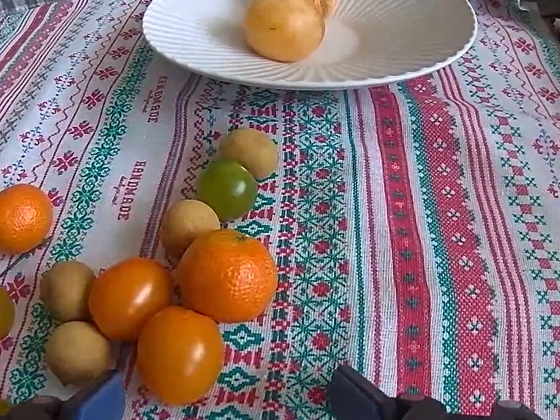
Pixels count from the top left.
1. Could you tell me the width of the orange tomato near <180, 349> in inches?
1.2 inches
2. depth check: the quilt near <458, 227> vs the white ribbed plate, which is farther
the white ribbed plate
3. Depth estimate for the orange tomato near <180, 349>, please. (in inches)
6.0 inches
